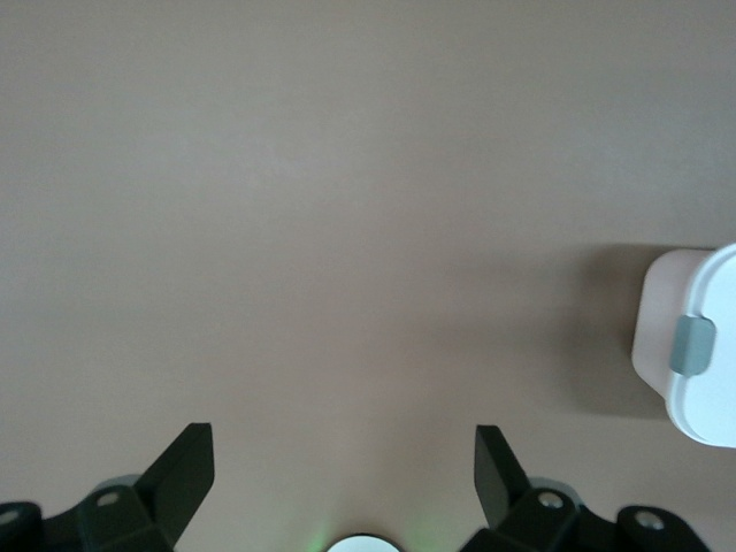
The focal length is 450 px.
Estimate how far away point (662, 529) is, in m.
0.092
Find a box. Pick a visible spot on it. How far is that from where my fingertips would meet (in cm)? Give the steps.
Where the fingertips would meet: pixel (343, 449), depth ≈ 16.4 cm
Box: pixel (702, 345), depth ≈ 48.0 cm
Forward = object depth − fingertip depth = 48.0 − 16.4 = 31.6 cm
Right of the fingertips ≈ 37.0 cm
Down from the fingertips ≈ 0.8 cm
Straight-line distance = √(forward² + right² + down²) = √(31.6² + 37.0² + 0.8²) = 48.7 cm
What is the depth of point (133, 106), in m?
0.610
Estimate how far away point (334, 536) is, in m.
0.719
